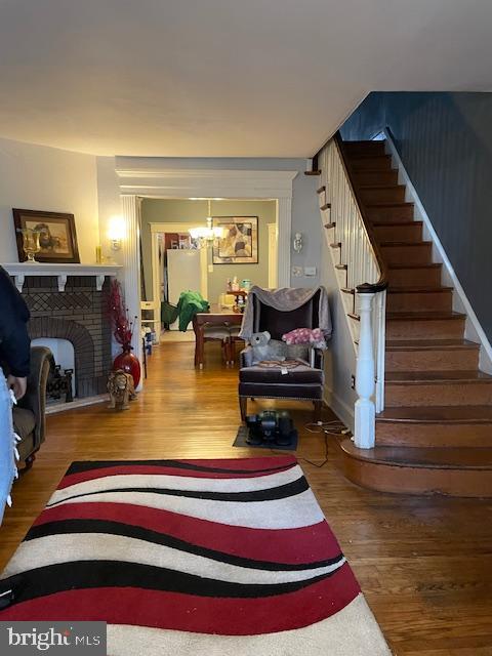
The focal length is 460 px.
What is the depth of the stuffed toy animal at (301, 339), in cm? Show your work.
Endpoints: (282, 337), (326, 343)
True span ≈ 39.2 cm
Span in the image = √((326 - 282)² + (343 - 337)²) = 44 px
Depth = focal length × true span / span in the image = 460 × 39.2 / 44 = 409.8 cm
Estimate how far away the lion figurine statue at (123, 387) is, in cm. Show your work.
Endpoints: (121, 369), (121, 410)
True span ≈ 37.1 cm
Span in the image = 410 - 369 = 41 px
Depth = focal length × true span / span in the image = 460 × 37.1 / 41 = 416.2 cm
